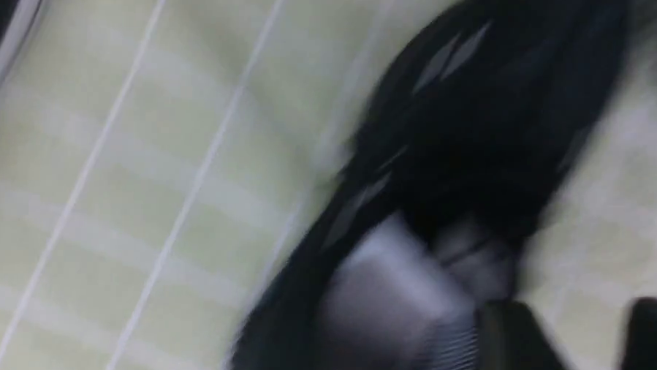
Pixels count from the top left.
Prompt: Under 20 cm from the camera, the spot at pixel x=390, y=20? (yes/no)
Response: No

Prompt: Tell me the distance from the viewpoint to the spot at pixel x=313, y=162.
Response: 31.4 cm, roughly.

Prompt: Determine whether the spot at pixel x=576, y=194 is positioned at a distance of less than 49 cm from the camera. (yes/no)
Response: Yes

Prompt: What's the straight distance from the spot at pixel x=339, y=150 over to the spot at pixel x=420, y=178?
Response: ~5.4 cm

